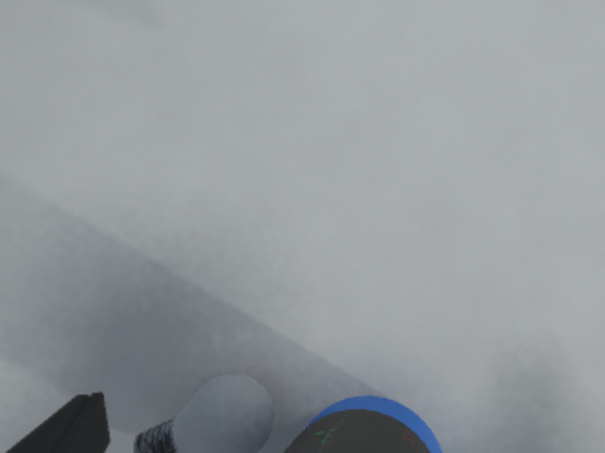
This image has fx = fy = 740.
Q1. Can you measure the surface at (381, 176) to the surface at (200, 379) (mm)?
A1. 77 millimetres

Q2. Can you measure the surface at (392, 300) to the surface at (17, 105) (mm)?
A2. 128 millimetres

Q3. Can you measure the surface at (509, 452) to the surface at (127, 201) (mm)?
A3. 128 millimetres

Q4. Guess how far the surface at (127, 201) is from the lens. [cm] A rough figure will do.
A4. 22 centimetres

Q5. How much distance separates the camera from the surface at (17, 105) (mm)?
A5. 233 millimetres

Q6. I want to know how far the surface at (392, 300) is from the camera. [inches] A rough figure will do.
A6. 8 inches

